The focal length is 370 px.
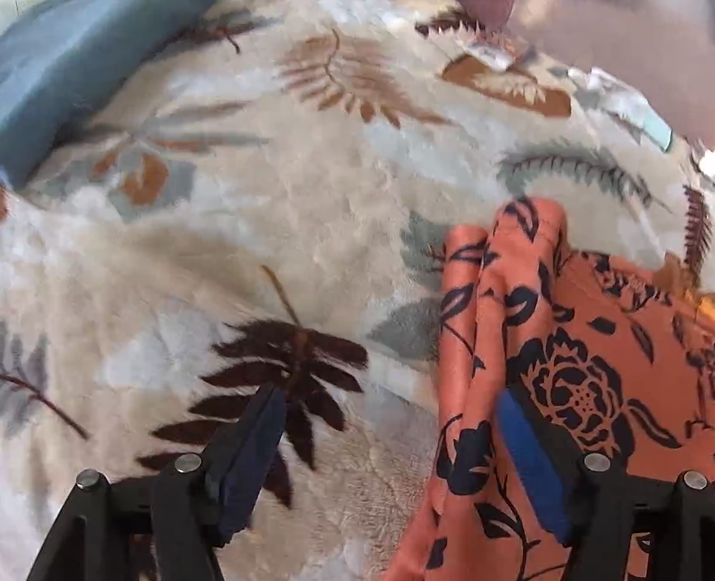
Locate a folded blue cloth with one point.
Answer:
(48, 67)

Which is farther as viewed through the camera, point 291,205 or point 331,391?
point 291,205

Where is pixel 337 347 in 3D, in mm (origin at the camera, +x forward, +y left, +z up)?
(155, 9, -24)

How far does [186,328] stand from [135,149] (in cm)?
14.1

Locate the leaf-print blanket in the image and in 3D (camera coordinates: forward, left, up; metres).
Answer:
(269, 216), at (0.189, 0.047, 0.039)

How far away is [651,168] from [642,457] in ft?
1.150

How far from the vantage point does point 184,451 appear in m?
0.126

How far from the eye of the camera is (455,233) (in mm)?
184

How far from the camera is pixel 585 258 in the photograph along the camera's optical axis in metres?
0.199

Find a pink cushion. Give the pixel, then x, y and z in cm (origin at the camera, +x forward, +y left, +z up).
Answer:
(600, 24), at (32.9, -32.9, 37.9)

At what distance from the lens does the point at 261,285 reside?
0.554 feet

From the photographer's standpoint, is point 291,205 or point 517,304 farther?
point 291,205

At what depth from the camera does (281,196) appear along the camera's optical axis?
197mm

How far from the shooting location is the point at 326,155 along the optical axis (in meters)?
0.219

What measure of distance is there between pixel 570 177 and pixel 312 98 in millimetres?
216

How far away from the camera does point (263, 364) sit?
0.149 metres

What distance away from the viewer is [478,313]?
14.3 cm

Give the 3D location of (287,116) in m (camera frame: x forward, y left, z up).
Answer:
(0.231, 0.050, 0.119)

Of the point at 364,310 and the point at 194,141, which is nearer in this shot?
the point at 364,310

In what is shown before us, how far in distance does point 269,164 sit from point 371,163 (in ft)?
0.207
